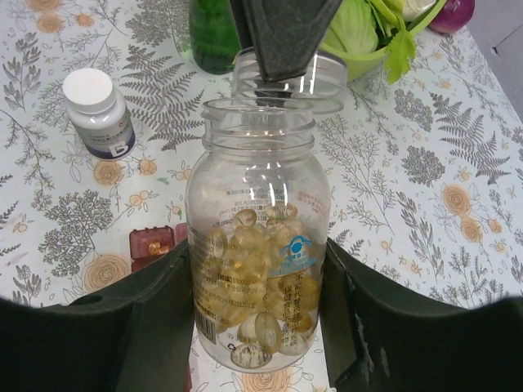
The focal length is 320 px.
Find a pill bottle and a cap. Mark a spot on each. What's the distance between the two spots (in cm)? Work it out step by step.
Pill bottle: at (258, 195), depth: about 9.3 cm
Cap: at (87, 87), depth: about 26.4 cm
Offset in the image plane: about 17.0 cm
Depth offset = 26.4 - 9.3 = 17.1 cm
Straight-line distance = sqrt(offset in the image plane^2 + depth offset^2) = sqrt(17.0^2 + 17.1^2) = 24.1 cm
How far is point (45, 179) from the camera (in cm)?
31.5
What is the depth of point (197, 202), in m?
0.100
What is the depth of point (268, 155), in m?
0.094
